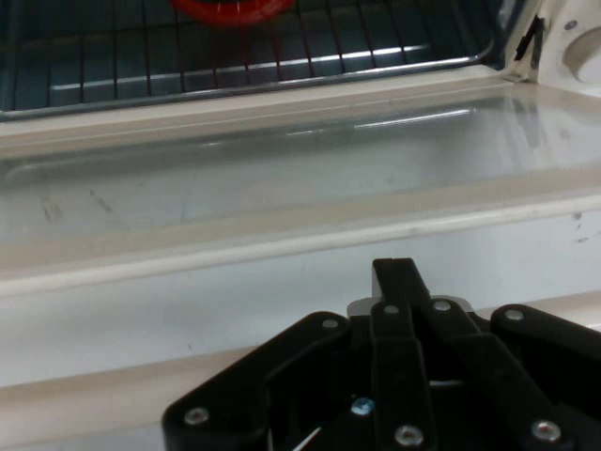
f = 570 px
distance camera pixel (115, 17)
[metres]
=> That's 0.481 metres.
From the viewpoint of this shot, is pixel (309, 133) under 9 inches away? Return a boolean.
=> False
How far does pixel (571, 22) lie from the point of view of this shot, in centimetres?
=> Estimated at 39.8 centimetres.
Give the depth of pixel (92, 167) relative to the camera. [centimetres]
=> Depth: 45.7 centimetres.
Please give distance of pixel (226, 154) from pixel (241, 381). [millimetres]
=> They're about 360 millimetres apart.
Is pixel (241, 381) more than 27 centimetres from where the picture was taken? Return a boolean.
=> False
